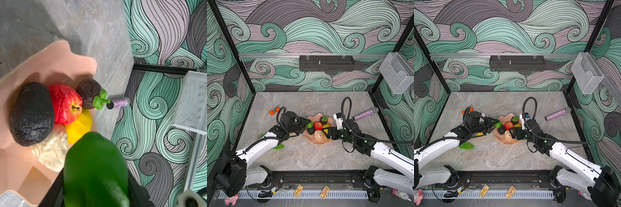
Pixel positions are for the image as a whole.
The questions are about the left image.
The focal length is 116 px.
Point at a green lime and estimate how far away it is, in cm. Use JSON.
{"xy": [95, 170], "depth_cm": 7.0}
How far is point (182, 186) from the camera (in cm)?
57.2
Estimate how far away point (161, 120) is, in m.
0.678
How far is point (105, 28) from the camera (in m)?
0.368
